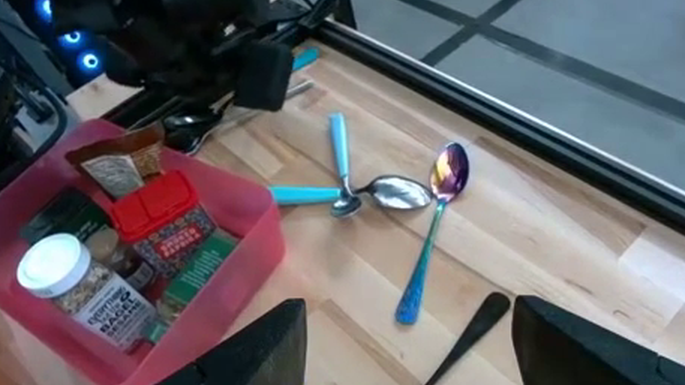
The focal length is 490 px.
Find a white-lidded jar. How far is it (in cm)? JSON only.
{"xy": [62, 274], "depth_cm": 32.0}
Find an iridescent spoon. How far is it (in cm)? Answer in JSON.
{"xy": [451, 168], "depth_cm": 44.0}
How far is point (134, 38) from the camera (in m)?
0.359
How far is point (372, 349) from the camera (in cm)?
37.3
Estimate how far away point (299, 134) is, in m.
0.521
